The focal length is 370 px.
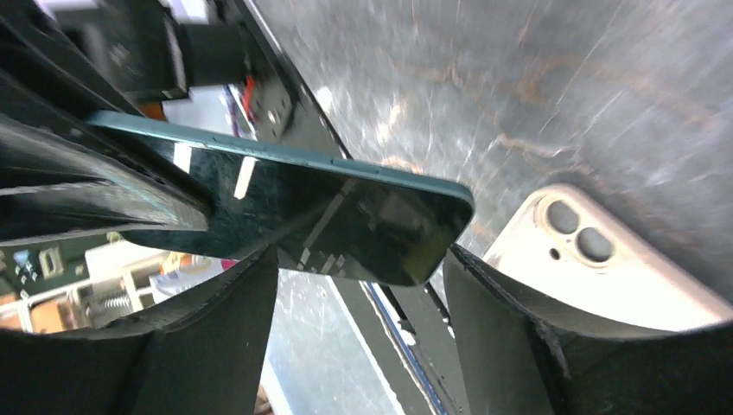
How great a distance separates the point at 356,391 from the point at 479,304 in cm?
33.5

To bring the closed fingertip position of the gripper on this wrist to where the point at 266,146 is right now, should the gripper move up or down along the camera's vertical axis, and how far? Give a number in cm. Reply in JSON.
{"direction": "up", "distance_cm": 3.8}

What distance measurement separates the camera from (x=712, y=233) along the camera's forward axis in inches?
5.26

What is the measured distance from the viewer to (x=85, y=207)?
14.0 cm

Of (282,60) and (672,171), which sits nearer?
(672,171)

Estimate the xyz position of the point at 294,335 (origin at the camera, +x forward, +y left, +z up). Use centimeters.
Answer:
(49.6, 9.3, -16.8)

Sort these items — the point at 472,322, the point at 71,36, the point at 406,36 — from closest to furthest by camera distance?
the point at 472,322
the point at 406,36
the point at 71,36

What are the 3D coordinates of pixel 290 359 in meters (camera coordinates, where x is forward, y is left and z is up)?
(0.534, 0.107, -0.215)

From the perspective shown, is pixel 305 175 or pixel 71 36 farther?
pixel 71 36

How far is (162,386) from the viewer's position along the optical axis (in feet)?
0.21

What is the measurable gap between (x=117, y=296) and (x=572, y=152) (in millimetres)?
3551

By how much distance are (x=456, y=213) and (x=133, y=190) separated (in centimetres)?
11.5

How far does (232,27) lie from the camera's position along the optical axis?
0.36m

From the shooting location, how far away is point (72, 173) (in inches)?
5.04

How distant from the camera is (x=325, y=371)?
44.4cm

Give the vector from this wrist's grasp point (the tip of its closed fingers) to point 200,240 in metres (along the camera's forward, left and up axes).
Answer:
(0.007, 0.068, 0.003)

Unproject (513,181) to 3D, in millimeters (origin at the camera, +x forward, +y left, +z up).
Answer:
(190, -76, 14)

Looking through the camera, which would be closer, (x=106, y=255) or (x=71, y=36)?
(x=71, y=36)

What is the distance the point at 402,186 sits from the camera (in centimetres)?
12.4

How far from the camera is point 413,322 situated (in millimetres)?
287

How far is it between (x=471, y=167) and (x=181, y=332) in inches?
6.86

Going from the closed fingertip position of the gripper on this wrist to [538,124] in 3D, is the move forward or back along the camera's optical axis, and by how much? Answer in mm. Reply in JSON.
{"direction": "forward", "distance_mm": 24}

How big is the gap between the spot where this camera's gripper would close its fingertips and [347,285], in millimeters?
205

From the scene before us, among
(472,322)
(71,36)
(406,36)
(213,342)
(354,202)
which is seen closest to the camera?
(213,342)

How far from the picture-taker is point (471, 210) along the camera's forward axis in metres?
0.13

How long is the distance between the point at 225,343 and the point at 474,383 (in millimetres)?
71

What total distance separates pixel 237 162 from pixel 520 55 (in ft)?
0.44
